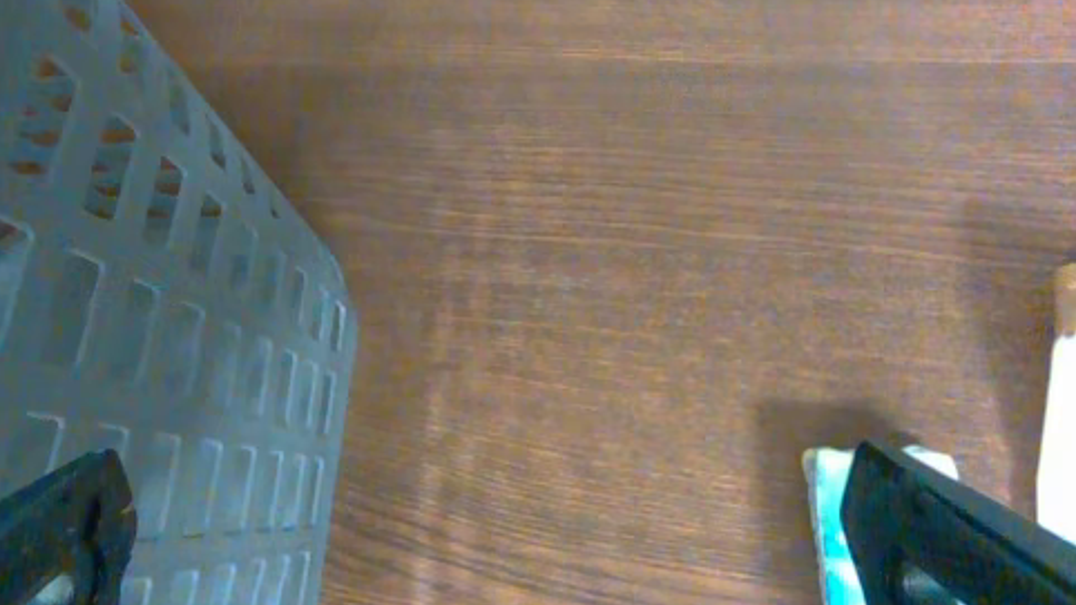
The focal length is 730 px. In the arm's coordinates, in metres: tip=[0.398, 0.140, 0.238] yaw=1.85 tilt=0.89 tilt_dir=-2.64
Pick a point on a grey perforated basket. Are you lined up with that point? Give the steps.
Grey perforated basket: pixel (92, 304)
Spot straight below the gripper: (637, 523)
Error right in the picture ≈ -0.106 m
Error up in the picture ≈ 0.042 m
Picture right, in the arm's axes = (cos(yaw), sin(yaw)) = (cos(1.85), sin(1.85)) = (-0.276, 0.961)
Picture up, in the arm's axes = (-sin(yaw), cos(yaw)) = (-0.961, -0.276)
Move = error right · picture right + error up · picture up = -0.106 · (-0.276, 0.961) + 0.042 · (-0.961, -0.276) = (-0.011, -0.113) m
New position = tip + move = (0.398, 0.140) + (-0.011, -0.113) = (0.387, 0.027) m
Distance to move = √((-0.011)² + (-0.113)²) = 0.114 m
Lined up (within 0.02 m)? 0.114 ≥ 0.02, so no
